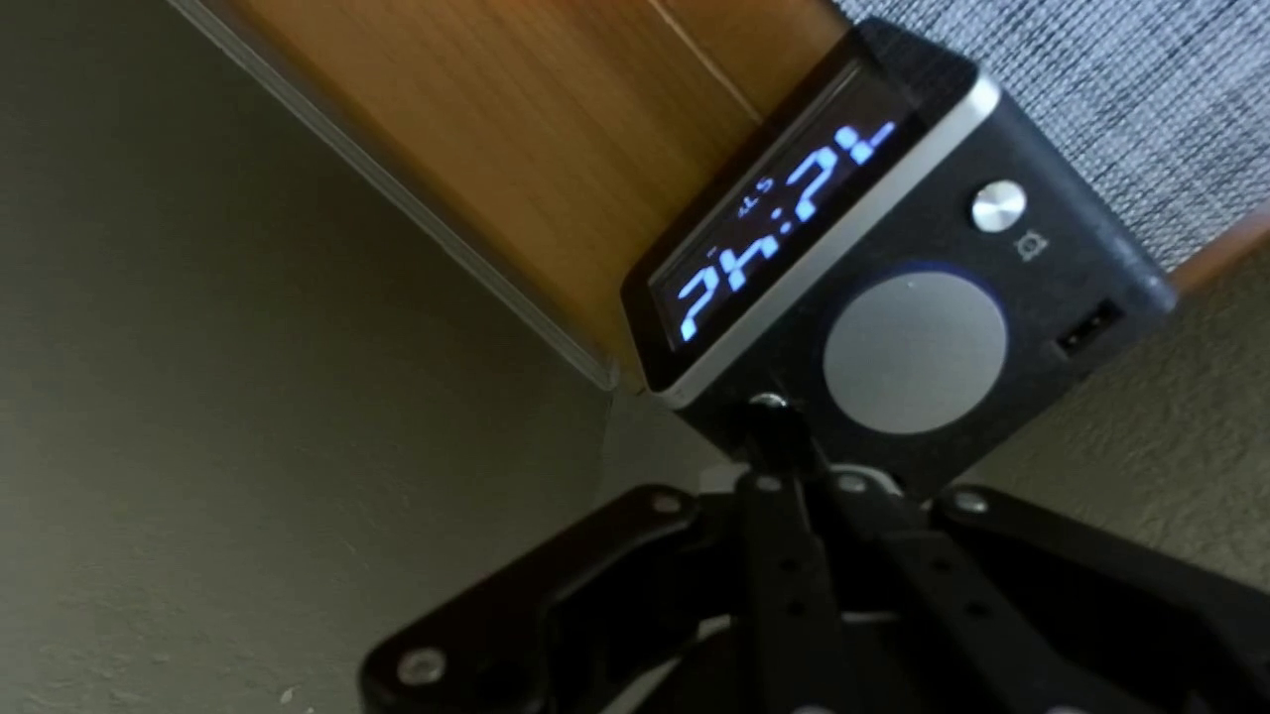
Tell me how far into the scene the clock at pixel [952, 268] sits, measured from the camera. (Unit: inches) around 6.0 in
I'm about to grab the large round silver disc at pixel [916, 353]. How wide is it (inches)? around 1.5 in
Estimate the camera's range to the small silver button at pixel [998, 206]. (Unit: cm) around 14.7 cm
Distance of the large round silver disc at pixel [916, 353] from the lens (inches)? around 6.3 in
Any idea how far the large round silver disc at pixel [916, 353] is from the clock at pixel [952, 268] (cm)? around 2.0 cm
